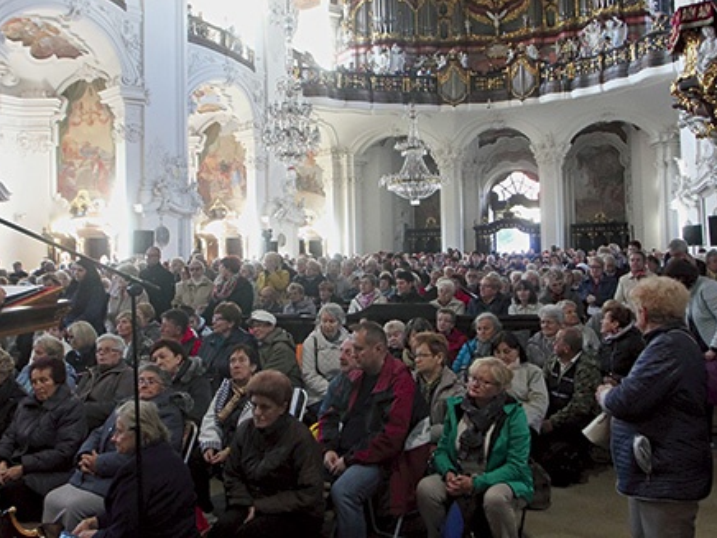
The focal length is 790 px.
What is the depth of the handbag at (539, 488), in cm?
412.9
